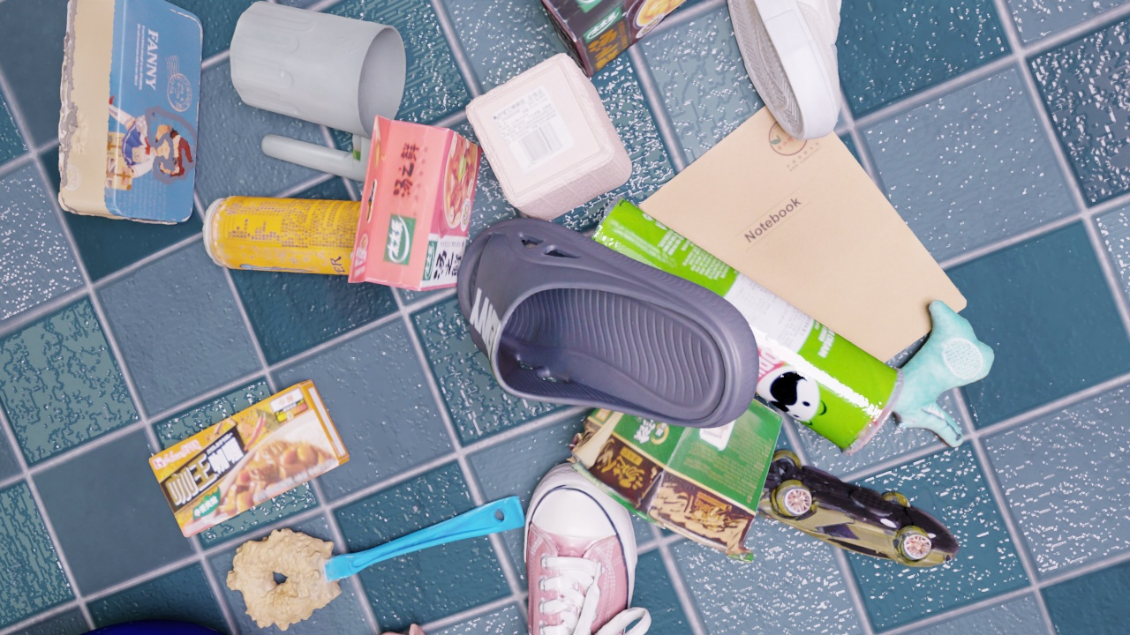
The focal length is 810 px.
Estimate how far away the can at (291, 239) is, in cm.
63.3
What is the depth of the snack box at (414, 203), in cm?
58.3
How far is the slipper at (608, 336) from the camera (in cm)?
53.3
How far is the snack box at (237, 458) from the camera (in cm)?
67.2
